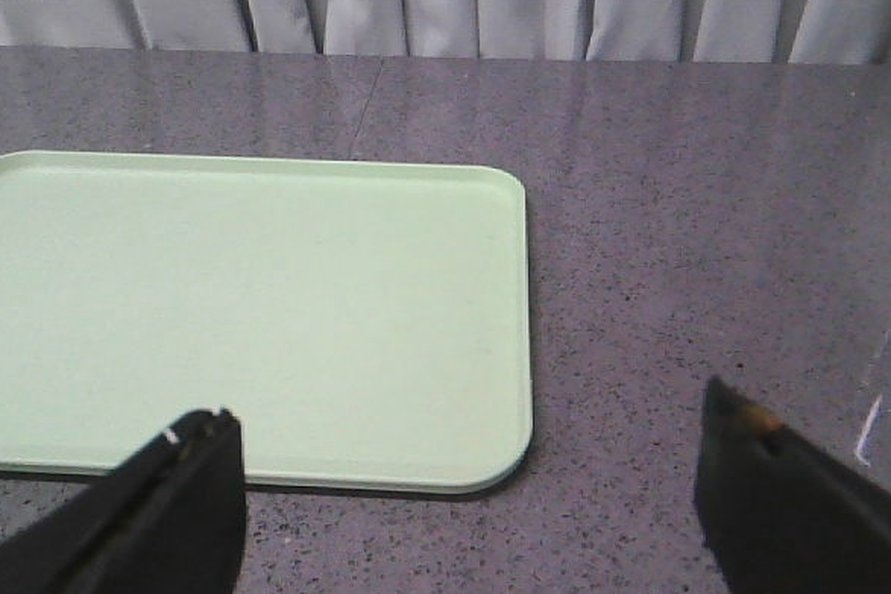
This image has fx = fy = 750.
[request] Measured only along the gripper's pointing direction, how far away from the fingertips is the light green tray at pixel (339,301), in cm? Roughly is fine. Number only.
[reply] 28
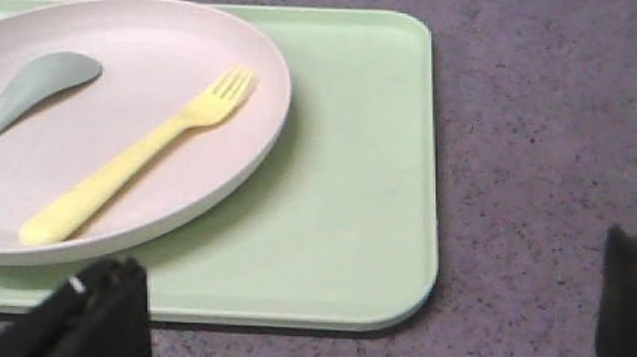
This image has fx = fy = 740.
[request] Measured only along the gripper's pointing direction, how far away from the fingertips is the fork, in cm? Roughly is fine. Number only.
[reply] 22
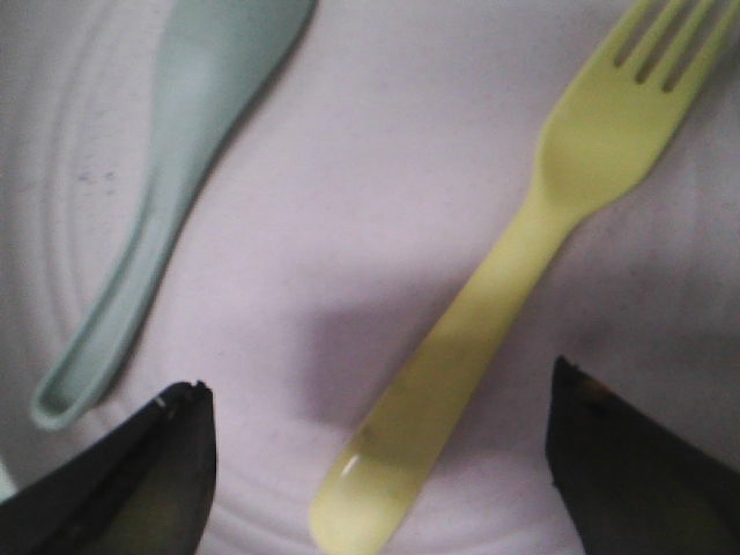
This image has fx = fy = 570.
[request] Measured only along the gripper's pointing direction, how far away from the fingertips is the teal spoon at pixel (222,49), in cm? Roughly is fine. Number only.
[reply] 6
